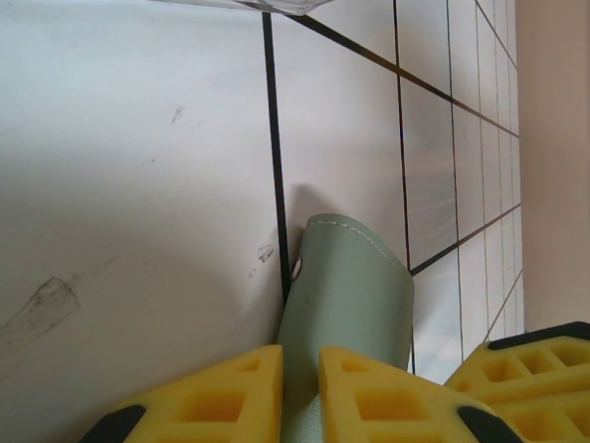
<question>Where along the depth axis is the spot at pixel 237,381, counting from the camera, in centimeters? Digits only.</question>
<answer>7.2</answer>
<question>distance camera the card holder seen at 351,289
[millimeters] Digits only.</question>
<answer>109</answer>
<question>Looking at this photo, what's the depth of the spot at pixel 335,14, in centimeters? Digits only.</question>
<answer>14.0</answer>
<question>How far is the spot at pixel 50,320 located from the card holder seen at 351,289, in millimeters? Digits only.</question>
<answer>72</answer>
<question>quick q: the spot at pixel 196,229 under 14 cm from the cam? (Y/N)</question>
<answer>Y.</answer>
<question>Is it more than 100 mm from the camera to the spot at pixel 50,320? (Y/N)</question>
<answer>N.</answer>
